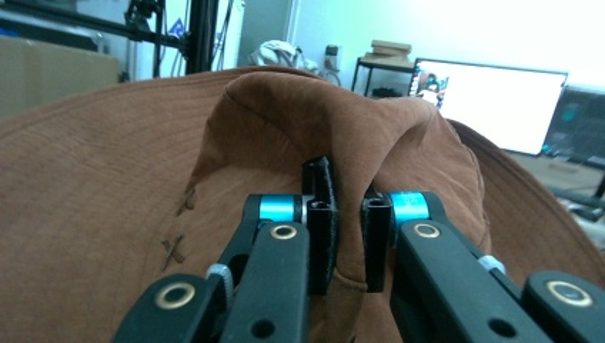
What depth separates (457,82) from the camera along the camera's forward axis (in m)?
1.48

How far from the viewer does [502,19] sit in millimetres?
2572

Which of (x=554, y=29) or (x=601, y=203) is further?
(x=554, y=29)

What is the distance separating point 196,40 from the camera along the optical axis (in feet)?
3.87

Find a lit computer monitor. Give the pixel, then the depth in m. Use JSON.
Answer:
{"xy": [491, 105], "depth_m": 1.432}

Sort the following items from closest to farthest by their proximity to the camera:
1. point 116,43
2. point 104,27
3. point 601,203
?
point 104,27, point 601,203, point 116,43

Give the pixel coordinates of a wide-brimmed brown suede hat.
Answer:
[107, 200]

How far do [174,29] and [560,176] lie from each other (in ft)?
8.17

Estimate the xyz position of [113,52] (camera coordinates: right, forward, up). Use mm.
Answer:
(-1026, 1672, 645)

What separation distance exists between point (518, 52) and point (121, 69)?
294.5 cm

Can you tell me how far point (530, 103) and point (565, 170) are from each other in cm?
93.3

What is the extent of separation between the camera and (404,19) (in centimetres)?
294.6

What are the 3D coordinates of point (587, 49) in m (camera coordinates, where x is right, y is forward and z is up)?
(2.181, 2.364, 0.930)

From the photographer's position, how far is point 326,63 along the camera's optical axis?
3.38 metres

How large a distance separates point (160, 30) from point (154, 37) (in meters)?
0.03

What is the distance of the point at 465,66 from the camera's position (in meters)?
1.46

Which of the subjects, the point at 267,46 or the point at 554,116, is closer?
the point at 554,116

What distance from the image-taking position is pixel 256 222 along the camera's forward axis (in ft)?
0.27

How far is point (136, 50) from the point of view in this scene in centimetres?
161.1
